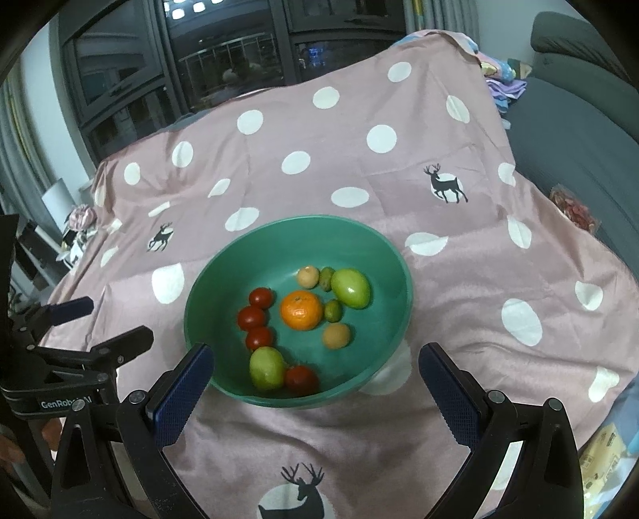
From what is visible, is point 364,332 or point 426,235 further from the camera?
point 426,235

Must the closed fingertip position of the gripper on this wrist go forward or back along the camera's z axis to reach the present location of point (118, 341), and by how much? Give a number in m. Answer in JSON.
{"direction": "back", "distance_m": 0.018}

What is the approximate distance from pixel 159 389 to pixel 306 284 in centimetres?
23.1

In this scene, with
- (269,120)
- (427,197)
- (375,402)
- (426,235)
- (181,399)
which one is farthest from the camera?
(269,120)

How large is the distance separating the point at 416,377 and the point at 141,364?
13.22 inches

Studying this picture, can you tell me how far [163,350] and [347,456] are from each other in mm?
255

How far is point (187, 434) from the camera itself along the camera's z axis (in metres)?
0.172

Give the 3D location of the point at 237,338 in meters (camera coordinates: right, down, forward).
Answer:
(-0.088, 0.072, 0.255)

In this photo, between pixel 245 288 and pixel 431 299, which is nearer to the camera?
pixel 431 299

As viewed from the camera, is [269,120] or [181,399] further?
[269,120]

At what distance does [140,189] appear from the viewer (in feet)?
1.842

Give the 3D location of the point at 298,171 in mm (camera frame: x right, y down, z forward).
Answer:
(-42, -226, 515)

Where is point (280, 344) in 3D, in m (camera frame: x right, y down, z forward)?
(-0.039, 0.076, 0.253)

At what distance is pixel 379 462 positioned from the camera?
0.496ft

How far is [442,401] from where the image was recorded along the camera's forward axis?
7.9 centimetres

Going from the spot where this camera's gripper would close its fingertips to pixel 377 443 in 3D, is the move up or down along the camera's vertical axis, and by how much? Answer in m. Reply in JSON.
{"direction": "down", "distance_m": 0.104}

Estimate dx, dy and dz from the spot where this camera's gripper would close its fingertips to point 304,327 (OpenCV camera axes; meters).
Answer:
(-0.014, 0.019, 0.116)

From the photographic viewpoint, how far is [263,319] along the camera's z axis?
0.864 feet

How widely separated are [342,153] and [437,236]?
0.300 meters

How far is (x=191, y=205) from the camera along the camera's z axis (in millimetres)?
531

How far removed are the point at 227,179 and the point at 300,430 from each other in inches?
22.43

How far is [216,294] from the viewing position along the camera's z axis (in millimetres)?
253

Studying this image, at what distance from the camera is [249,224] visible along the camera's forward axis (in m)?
0.422

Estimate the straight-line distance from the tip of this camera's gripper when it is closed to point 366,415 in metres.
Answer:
0.113

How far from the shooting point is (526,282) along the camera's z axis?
0.863ft

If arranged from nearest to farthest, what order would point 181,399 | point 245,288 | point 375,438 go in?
point 181,399, point 375,438, point 245,288

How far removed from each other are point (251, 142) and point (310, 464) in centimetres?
63.8
